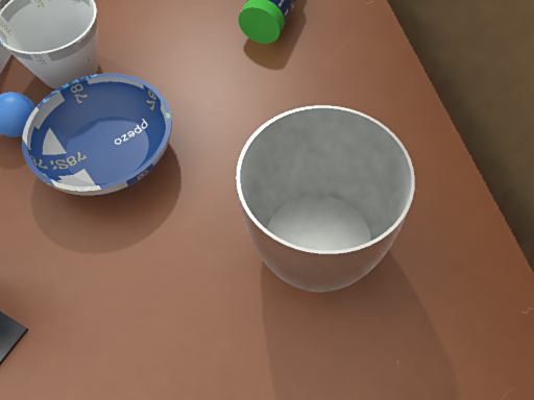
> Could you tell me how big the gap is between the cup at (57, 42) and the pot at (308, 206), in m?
0.223
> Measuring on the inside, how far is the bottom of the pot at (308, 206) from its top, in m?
0.103
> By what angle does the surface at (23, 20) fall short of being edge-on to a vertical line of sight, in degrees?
14
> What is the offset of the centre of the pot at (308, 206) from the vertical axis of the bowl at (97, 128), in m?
0.220
